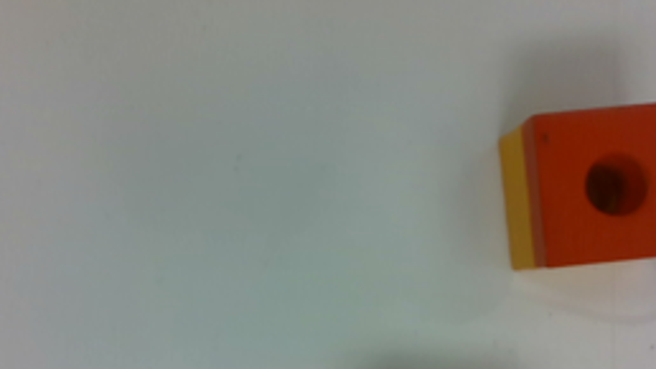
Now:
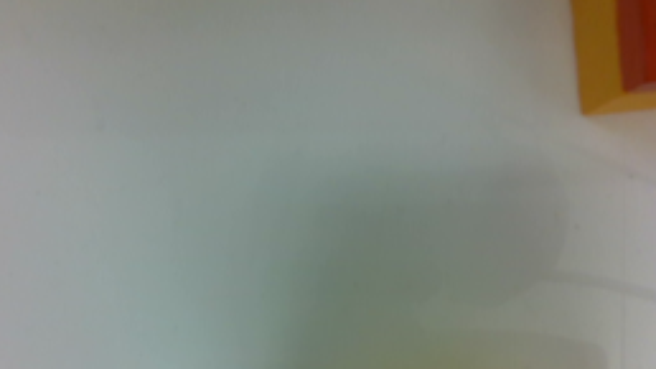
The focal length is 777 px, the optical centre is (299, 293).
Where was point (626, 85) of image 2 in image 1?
[537, 263]
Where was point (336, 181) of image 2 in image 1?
[333, 318]
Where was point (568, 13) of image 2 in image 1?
[501, 197]
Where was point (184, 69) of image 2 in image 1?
[222, 238]
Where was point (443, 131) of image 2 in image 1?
[411, 281]
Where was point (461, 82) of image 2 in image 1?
[424, 246]
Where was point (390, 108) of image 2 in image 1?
[372, 265]
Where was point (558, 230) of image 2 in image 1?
[496, 353]
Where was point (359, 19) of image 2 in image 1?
[349, 201]
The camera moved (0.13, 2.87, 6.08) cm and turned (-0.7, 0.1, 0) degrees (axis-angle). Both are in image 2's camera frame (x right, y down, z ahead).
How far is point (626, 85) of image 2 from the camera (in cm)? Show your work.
Same point in image 1: (537, 263)
Lens distortion: small
Corrected for the turn = (537, 263) rotated by (0.7, -0.1, 0) degrees = (536, 254)
Shift in y = 254 − 85 = 169 px
Pixels from centre = 254 − 293 = -39 px
Depth = (focal length × move down − pixels from centre × move ahead) / shift = (777 × 2.87 − (-39) × 6.08) / 169 = (2229.99 − (-237.12)) / 169 = 2467.11 / 169 = 14.6 cm
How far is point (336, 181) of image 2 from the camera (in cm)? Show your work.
Same point in image 1: (333, 318)
Lens distortion: small
Corrected for the turn = (333, 318) rotated by (0.7, -0.1, 0) degrees = (332, 308)
Shift in y = 308 − 181 = 127 px
Pixels from centre = 308 − 293 = 15 px
Depth = (focal length × move down − pixels from centre × move ahead) / shift = (777 × 2.87 − 15 × 6.08) / 127 = (2229.99 − 91.2) / 127 = 2138.79 / 127 = 16.8 cm
